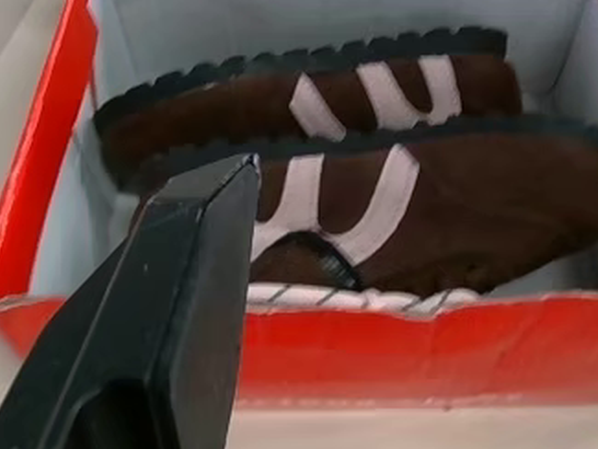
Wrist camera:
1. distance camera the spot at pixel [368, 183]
21.0 centimetres
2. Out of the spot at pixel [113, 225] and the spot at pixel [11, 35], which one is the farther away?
The spot at pixel [11, 35]
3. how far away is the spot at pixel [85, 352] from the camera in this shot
6.5 centimetres
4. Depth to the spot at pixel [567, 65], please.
27.4 centimetres
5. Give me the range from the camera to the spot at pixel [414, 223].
21.1 centimetres
